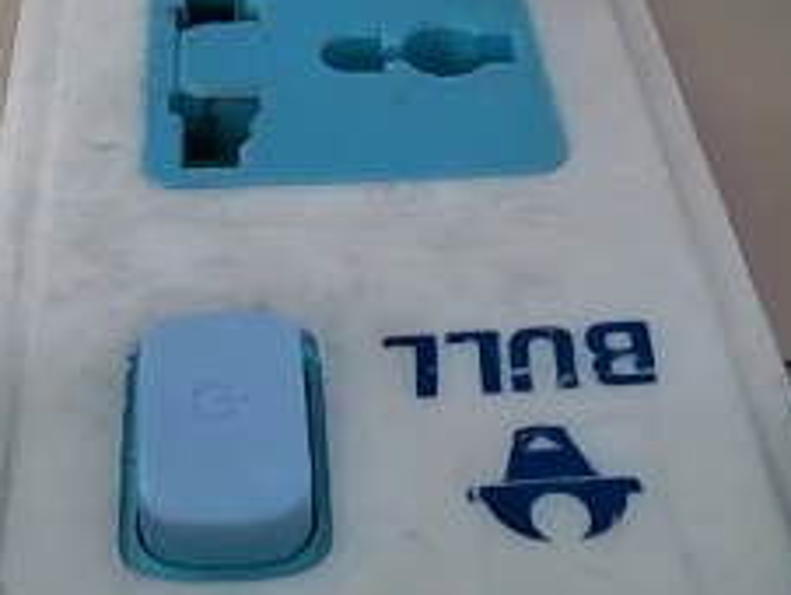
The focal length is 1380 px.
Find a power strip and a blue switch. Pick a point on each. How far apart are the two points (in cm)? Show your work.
Power strip: at (397, 554), depth ≈ 7.8 cm
Blue switch: at (225, 432), depth ≈ 8.0 cm
Difference across the image ≈ 1.2 cm
Depth difference = 8.0 − 7.8 = 0.2 cm
Total distance = √(difference across the image² + depth difference²) = √(1.2² + 0.2²) = 1.2 cm
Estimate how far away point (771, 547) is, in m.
0.078
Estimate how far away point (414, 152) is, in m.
0.102
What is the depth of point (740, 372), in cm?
8.7
